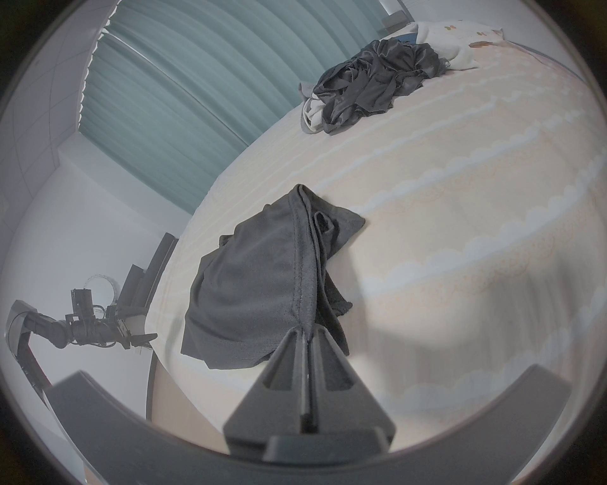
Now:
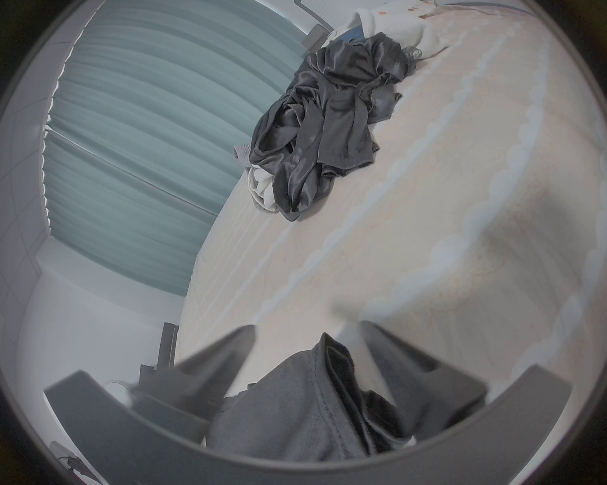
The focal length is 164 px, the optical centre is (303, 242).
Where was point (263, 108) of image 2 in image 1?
[327, 64]
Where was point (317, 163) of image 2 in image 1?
[354, 103]
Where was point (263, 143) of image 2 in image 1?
[326, 83]
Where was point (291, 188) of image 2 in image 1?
[333, 113]
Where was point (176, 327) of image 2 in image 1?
[176, 239]
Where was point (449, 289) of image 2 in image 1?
[394, 151]
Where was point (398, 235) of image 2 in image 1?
[381, 136]
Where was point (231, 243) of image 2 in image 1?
[267, 156]
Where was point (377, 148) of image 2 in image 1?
[392, 107]
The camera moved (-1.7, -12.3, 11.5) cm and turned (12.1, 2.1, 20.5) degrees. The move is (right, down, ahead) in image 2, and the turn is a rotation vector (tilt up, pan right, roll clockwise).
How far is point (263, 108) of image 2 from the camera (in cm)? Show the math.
In image 1: (327, 64)
Lens distortion: too large to triangulate
Estimated depth ≈ 101.7 cm
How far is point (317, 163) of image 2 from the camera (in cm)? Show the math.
In image 1: (354, 103)
Lens distortion: too large to triangulate
Estimated depth ≈ 17.1 cm
